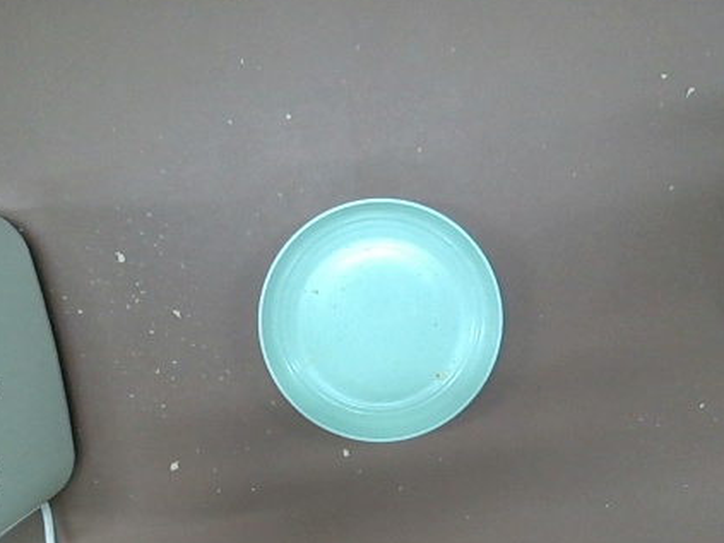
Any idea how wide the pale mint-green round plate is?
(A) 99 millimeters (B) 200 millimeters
B
